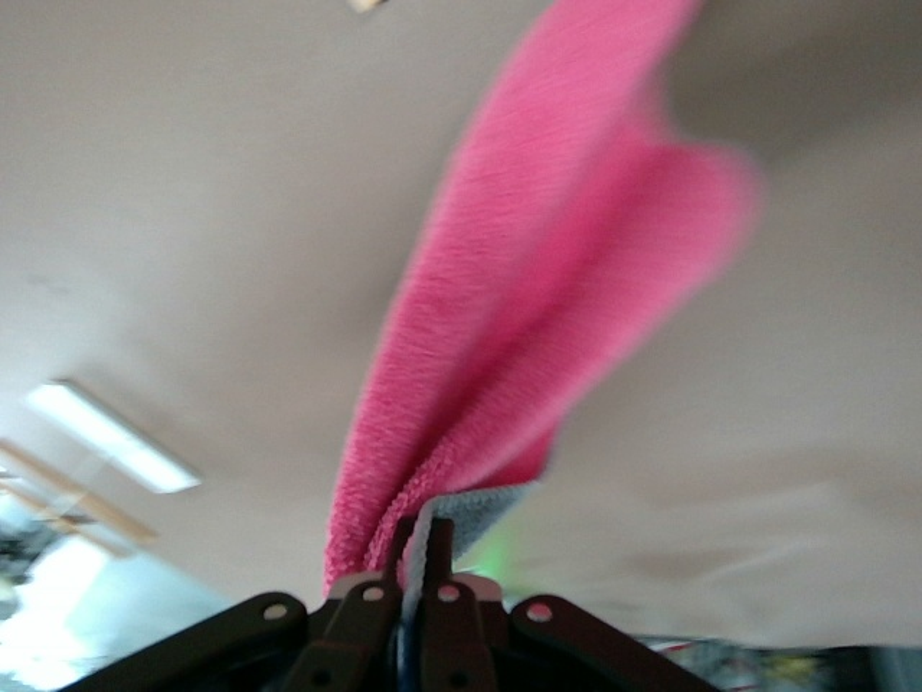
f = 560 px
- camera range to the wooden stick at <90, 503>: 95.8cm
